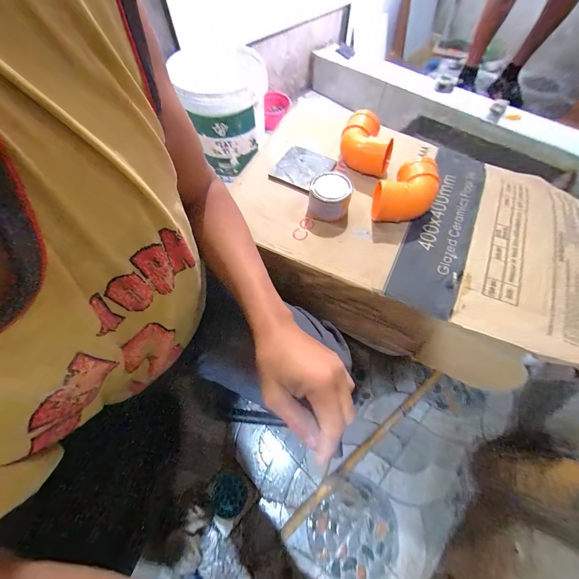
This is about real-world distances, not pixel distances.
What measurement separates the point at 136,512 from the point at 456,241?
2.399 ft

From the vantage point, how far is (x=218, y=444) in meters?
0.576

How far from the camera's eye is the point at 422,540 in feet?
1.583

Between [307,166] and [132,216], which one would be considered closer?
[132,216]

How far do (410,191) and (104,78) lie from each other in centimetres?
37.9

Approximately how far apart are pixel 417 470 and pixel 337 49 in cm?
170.1

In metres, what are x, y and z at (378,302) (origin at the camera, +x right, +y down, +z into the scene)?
(0.132, 0.020, 0.376)

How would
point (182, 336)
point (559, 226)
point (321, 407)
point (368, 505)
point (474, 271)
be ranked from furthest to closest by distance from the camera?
point (368, 505)
point (559, 226)
point (474, 271)
point (182, 336)
point (321, 407)

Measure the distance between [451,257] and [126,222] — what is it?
1.368ft

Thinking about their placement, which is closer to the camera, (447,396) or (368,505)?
(368,505)

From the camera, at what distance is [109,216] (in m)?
0.170

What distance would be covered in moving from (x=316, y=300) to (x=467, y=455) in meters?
0.491

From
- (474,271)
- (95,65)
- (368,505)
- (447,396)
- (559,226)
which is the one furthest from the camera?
(447,396)

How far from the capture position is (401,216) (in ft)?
1.352

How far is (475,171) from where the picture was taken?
1.569 feet

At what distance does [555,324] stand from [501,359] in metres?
0.079

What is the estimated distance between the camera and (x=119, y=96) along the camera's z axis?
0.160 meters

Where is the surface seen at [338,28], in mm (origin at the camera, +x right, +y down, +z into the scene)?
(255, -1356, 1319)

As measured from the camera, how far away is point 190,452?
55.5 centimetres

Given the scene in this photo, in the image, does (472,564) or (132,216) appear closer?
(132,216)

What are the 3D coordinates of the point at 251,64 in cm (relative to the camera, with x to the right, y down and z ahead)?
(-12.7, -74.9, 84.3)

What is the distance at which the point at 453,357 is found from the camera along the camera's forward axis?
379 millimetres

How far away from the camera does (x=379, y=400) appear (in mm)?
612
